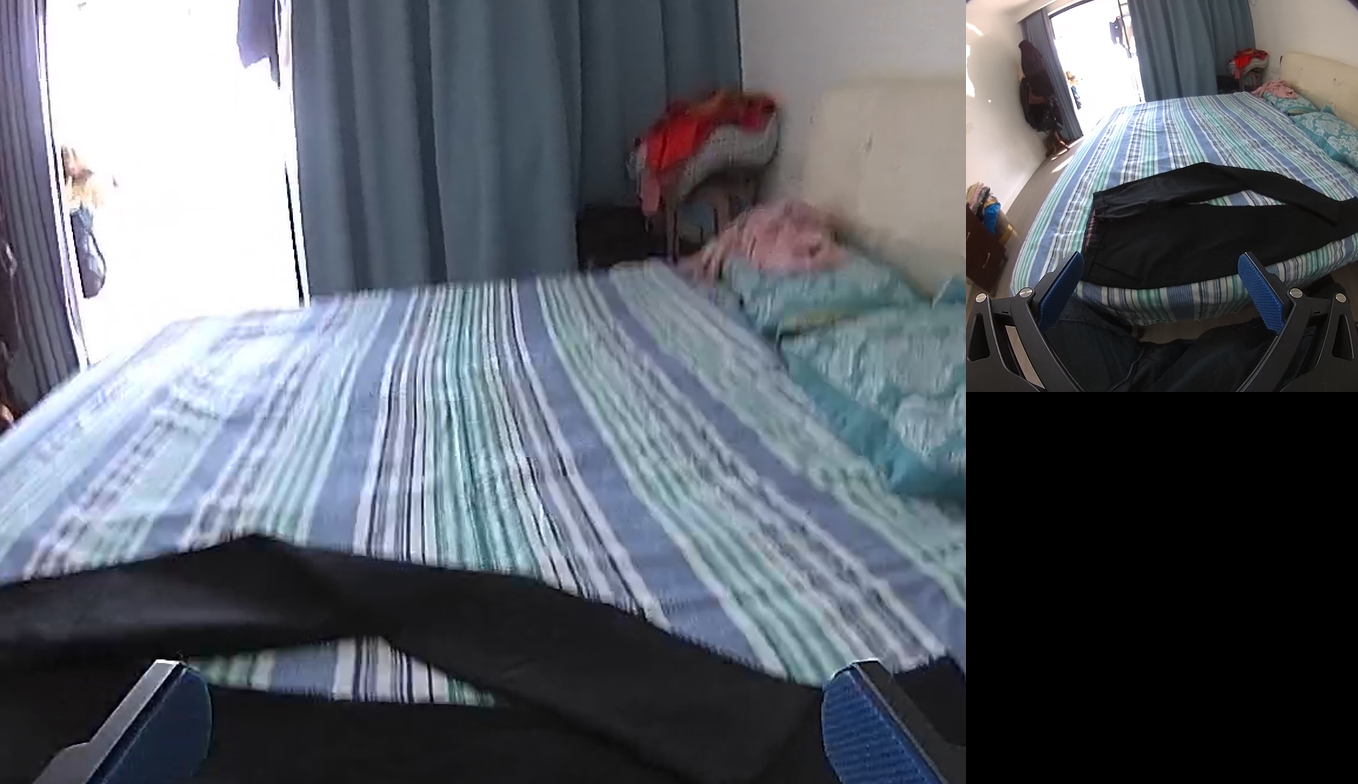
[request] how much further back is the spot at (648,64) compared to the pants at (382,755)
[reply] 2.13 metres
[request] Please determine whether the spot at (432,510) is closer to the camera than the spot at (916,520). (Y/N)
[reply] N
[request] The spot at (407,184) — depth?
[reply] 2.60 metres
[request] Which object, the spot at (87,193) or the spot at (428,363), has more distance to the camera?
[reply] the spot at (87,193)
